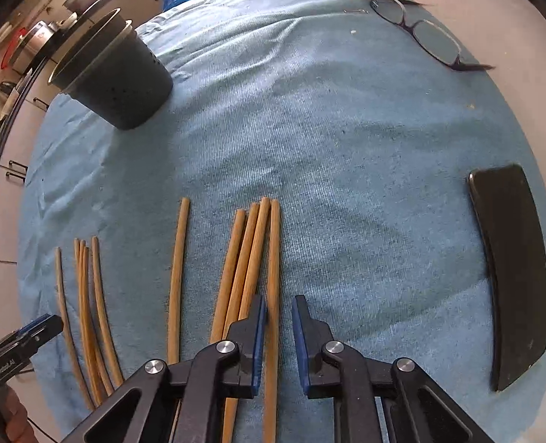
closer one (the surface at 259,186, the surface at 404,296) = the surface at 404,296
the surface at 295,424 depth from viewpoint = 11 centimeters
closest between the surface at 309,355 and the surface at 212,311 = the surface at 309,355
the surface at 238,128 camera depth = 15 centimeters
